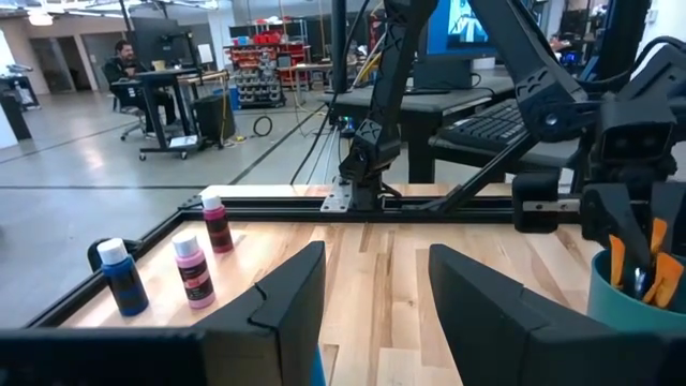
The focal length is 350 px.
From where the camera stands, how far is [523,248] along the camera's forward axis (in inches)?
20.51

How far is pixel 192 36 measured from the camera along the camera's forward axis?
3874 mm

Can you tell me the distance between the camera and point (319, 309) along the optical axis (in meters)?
0.10

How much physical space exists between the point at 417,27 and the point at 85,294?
0.58m

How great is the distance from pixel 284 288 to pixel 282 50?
18.845 feet

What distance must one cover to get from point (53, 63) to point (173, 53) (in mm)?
3348

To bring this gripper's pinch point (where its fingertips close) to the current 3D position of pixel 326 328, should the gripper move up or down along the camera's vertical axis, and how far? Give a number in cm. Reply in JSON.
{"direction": "down", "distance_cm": 13.5}

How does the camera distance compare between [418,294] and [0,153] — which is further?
[0,153]

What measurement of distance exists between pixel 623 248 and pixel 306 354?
290mm

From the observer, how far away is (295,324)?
0.07m

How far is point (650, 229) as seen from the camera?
0.27 meters

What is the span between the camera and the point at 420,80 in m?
1.05

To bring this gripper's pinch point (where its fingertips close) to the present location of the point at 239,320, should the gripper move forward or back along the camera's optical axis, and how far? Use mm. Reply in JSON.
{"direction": "back", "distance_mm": 49}

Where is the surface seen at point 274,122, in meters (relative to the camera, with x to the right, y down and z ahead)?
(-1.059, -1.092, 5.171)

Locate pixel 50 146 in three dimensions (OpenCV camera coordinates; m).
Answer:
(-4.054, -0.683, 4.713)

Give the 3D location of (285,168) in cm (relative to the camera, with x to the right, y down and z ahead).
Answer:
(-60.1, -27.1, 345.9)

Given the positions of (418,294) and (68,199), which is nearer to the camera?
(418,294)

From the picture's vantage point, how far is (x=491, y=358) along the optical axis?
70 millimetres

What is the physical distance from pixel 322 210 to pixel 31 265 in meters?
2.50

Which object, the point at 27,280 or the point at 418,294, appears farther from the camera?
the point at 27,280

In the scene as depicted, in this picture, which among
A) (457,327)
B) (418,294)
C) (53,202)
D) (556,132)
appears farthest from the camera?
(53,202)

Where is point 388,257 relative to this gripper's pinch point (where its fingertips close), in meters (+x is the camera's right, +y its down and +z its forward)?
(0.054, 0.074, 0.415)

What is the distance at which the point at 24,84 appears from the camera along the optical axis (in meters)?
5.14

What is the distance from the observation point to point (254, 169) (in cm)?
347.7

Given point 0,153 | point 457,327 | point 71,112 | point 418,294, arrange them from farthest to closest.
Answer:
1. point 71,112
2. point 0,153
3. point 418,294
4. point 457,327

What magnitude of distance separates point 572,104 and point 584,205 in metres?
0.12

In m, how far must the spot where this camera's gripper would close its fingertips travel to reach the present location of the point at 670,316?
0.26
